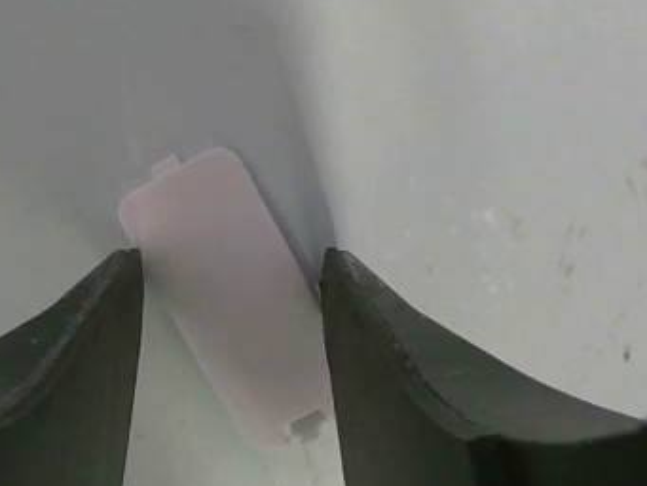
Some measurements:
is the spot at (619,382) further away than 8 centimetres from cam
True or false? true
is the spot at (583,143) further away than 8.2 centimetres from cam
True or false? true
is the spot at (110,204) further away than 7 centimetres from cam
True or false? true
